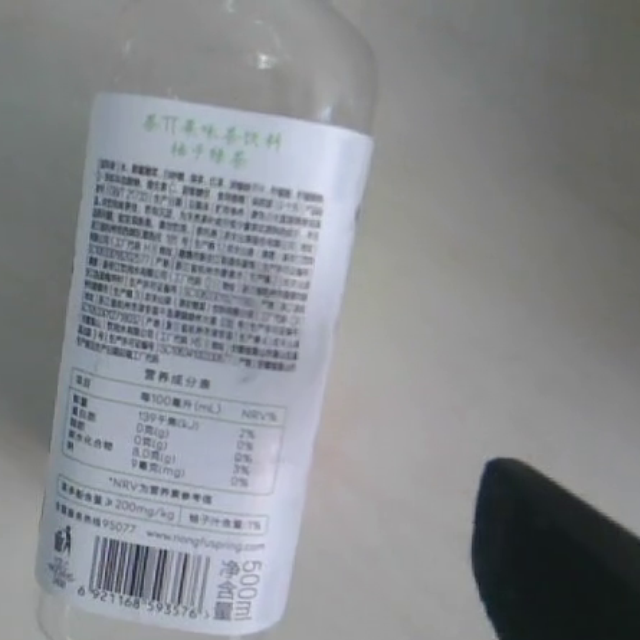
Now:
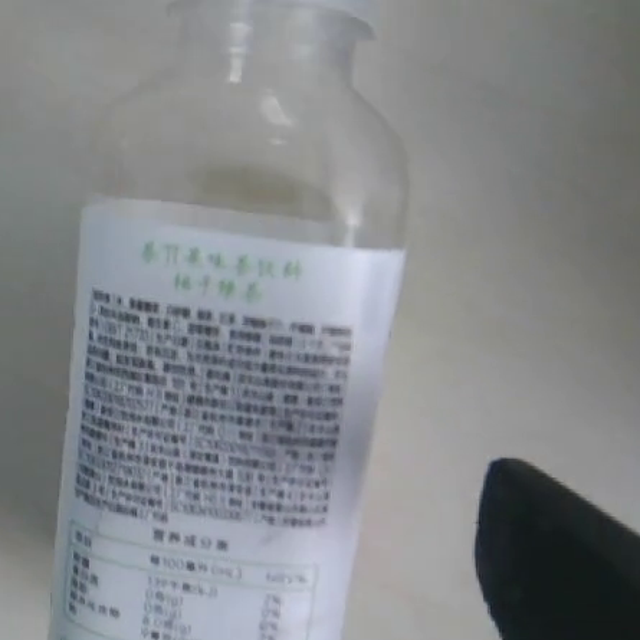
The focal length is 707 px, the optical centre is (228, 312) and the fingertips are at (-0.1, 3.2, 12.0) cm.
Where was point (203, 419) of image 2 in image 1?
[192, 271]
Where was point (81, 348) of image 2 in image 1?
[87, 214]
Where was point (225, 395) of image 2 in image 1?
[212, 250]
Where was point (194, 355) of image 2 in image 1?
[187, 214]
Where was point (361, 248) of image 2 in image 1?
[334, 125]
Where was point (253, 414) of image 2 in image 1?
[236, 268]
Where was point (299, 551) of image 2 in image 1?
[272, 392]
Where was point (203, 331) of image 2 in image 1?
[195, 193]
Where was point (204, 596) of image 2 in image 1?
[187, 429]
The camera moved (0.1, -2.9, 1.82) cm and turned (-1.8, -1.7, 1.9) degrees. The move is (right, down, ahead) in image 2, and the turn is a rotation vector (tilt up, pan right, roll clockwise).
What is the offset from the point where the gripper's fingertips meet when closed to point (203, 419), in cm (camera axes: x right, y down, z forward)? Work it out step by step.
Same point in image 1: (192, 271)
Lens distortion: small
With the camera's turn undone = (192, 271) rotated by (1.8, 1.7, -1.9) degrees = (211, 250)
Parallax in y = 250 - 419 = -169 px
Pixels from centre = 250 - 312 = -62 px
Depth = (focal length · move down - pixels from centre · move ahead) / parallax = (707 · (-2.9) - (-62) · 1.82) / (-169) = (-2050.3 - (-112.84)) / (-169) = -1937.46 / (-169) = 11.5 cm
Right of the camera = (x - centre x) · depth / focal length = (203 - 228) · 11.5 / 707 = -0.4 cm
Down from the camera = (y - centre y) · depth / focal length = (419 - 312) · 11.5 / 707 = 1.7 cm
Offset = (right, down, depth) - fingertips = (-0.4, 1.7, 11.5) - (-0.1, 3.2, 12.0) = (-0.3, -1.5, -0.5) cm
Is that point where the fingertips would close? maybe
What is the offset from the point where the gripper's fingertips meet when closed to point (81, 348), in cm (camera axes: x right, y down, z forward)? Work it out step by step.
Same point in image 1: (87, 214)
Lens distortion: small
With the camera's turn undone = (87, 214) rotated by (1.8, 1.7, -1.9) degrees = (105, 196)
Parallax in y = 196 - 348 = -152 px
Pixels from centre = 196 - 312 = -116 px
Depth = (focal length · move down - pixels from centre · move ahead) / parallax = (707 · (-2.9) - (-116) · 1.82) / (-152) = (-2050.3 - (-211.12)) / (-152) = -1839.18 / (-152) = 12.1 cm
Right of the camera = (x - centre x) · depth / focal length = (81 - 228) · 12.1 / 707 = -2.5 cm
Down from the camera = (y - centre y) · depth / focal length = (348 - 312) · 12.1 / 707 = 0.6 cm
Offset = (right, down, depth) - fingertips = (-2.5, 0.6, 12.1) - (-0.1, 3.2, 12.0) = (-2.4, -2.6, 0.1) cm
Is that point where the fingertips would close? no
